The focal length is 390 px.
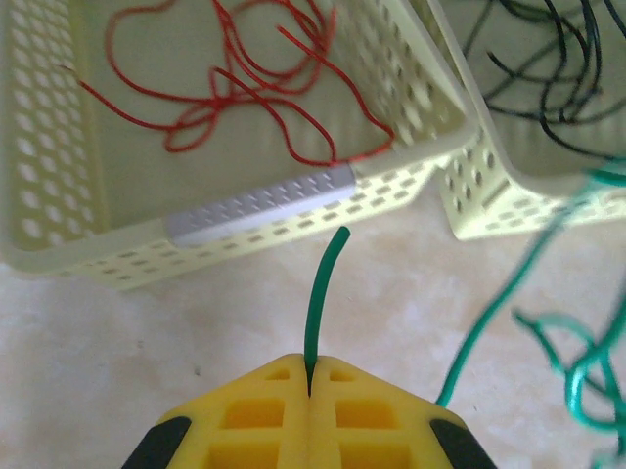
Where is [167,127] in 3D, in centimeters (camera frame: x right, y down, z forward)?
(-9.5, -7.6, 26.3)

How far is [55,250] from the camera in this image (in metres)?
0.149

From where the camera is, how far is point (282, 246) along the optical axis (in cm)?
23.7

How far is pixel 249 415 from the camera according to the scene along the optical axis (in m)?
0.074

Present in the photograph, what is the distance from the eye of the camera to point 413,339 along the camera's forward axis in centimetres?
21.6

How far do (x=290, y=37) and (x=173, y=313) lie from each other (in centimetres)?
20.6

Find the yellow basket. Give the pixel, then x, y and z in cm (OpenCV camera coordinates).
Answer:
(259, 205), at (-1.9, -1.3, 15.5)

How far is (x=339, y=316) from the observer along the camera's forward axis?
0.724ft

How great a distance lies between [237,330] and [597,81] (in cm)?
30.6

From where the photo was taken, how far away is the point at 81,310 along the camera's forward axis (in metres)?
0.221

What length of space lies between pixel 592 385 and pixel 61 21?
40.9 centimetres

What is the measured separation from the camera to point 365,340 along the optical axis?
215 mm

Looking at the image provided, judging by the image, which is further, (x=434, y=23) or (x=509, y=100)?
(x=509, y=100)

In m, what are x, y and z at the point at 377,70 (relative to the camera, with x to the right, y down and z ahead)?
(0.045, -0.107, 0.245)

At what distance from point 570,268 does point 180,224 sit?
0.743ft

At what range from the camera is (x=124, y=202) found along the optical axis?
24.4 cm

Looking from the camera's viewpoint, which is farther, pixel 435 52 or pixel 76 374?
pixel 76 374
